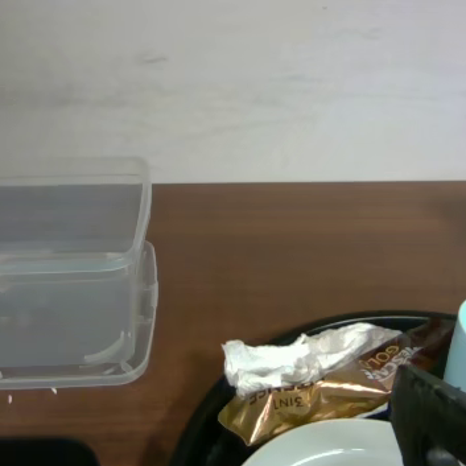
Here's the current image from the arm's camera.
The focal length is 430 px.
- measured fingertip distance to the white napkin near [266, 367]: 0.193 m
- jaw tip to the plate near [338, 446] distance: 0.201 m
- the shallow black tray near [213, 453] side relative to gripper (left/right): right
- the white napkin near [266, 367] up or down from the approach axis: down
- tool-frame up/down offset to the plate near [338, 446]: 0.149 m down
